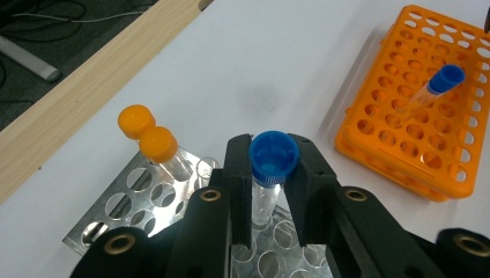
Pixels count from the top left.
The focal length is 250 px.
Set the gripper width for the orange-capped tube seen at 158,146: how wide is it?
0.017 m
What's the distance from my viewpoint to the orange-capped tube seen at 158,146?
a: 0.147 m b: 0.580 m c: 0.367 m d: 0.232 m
a
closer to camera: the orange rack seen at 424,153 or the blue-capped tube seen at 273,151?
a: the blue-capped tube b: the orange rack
a
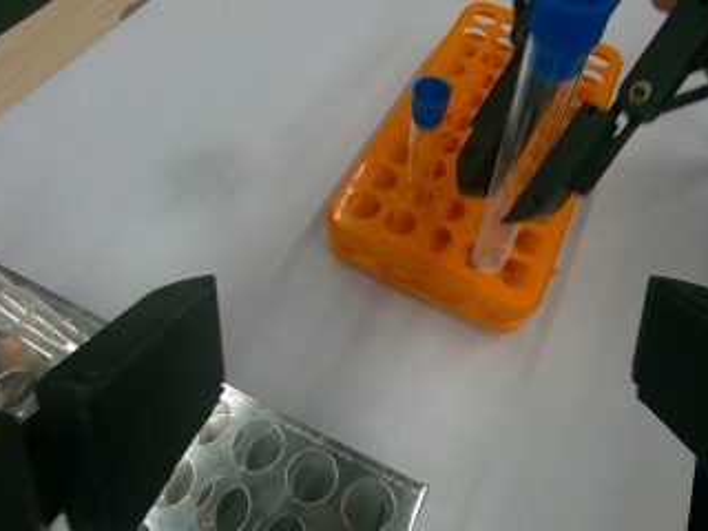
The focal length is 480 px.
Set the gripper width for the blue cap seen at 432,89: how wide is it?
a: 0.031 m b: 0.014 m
b
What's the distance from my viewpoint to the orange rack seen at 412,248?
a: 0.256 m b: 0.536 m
a
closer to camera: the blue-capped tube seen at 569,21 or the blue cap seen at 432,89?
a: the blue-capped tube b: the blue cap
a
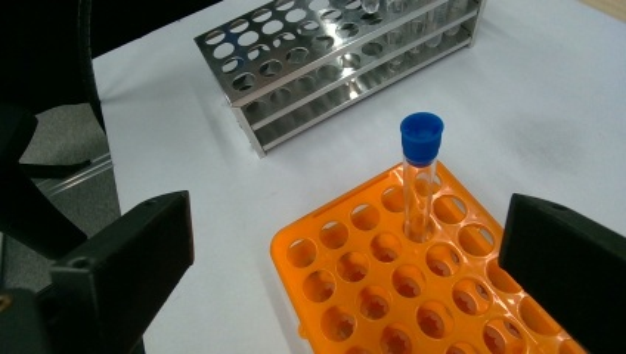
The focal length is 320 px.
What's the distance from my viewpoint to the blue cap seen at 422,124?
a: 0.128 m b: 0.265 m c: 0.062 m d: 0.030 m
a
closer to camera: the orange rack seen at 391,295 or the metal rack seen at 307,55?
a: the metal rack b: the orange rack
b
